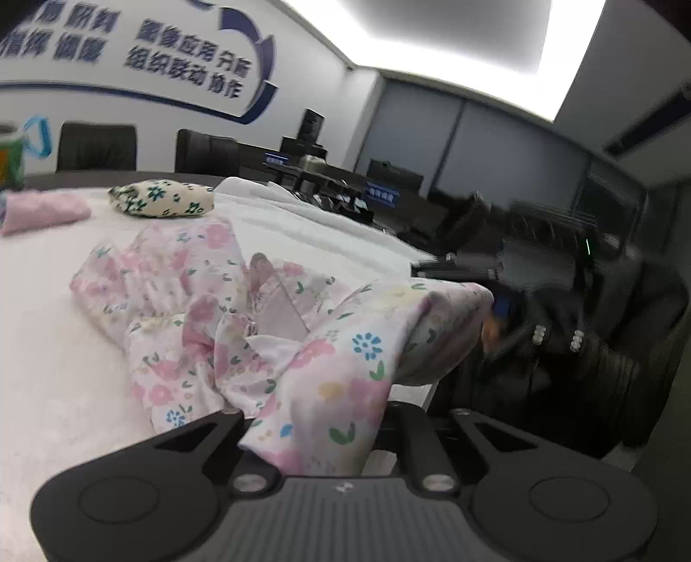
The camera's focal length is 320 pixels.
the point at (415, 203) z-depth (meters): 2.443
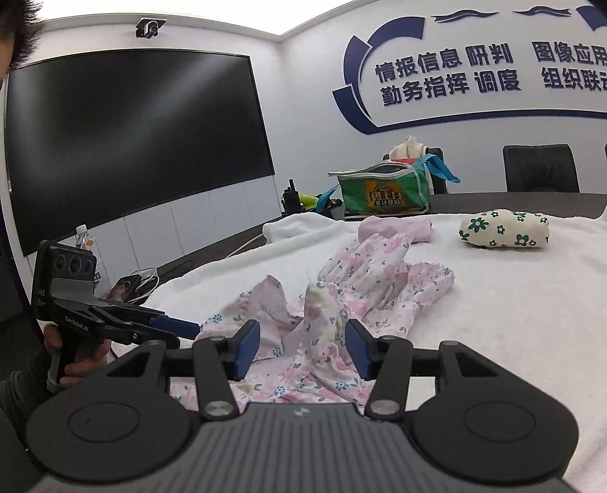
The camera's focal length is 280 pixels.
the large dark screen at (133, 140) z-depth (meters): 1.745
